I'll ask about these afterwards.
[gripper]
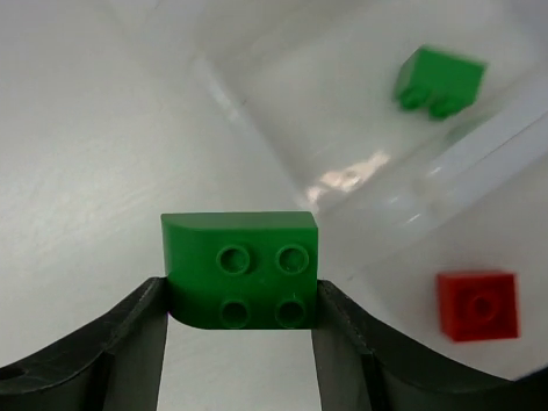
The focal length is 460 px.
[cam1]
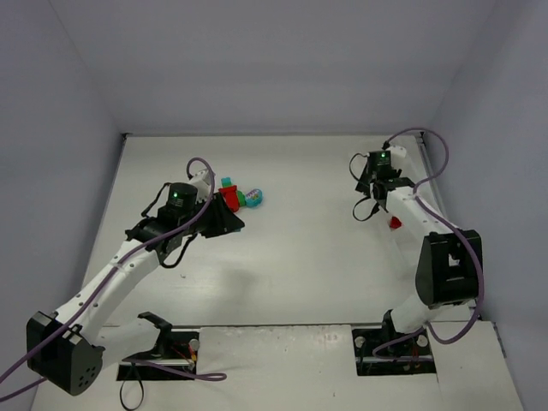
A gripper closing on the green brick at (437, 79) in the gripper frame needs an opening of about 4 centimetres.
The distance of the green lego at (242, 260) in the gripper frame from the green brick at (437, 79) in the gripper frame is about 14 centimetres.
